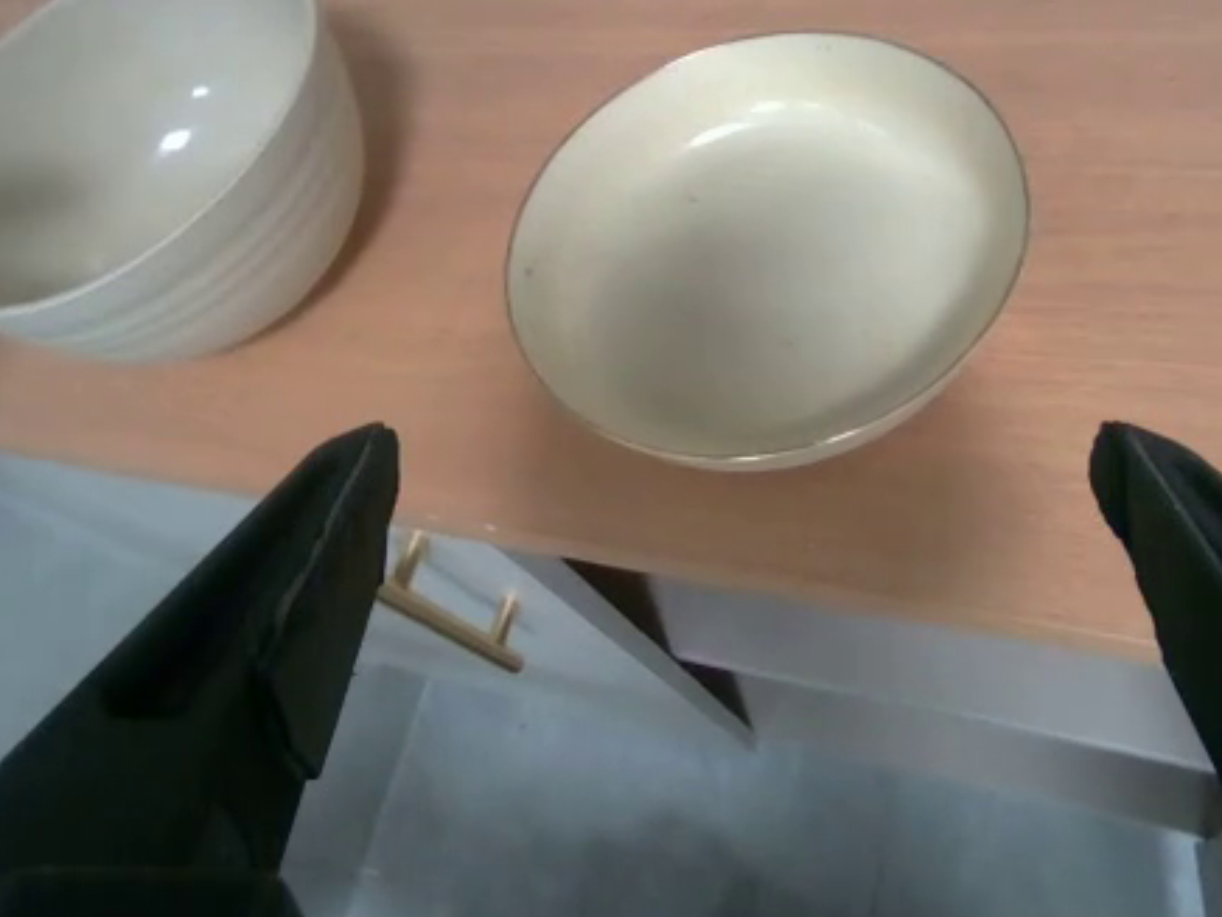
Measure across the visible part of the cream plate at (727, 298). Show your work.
Physical size ≈ 15.2 cm
Endpoints: (621, 440), (912, 52)
Size in pixels = √((912 − 621)² + (440 − 52)²) = 485 px
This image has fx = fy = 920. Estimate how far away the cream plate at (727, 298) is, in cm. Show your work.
Distance = focal length × physical size ÷ size in pixels = 920 × 15.2 ÷ 485 = 28.8 cm
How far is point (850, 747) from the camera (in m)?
0.868
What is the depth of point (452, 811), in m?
1.045
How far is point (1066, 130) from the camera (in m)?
0.300
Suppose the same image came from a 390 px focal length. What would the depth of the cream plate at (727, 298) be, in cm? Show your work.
Distance = focal length × physical size ÷ size in pixels = 390 × 15.2 ÷ 485 = 12.2 cm
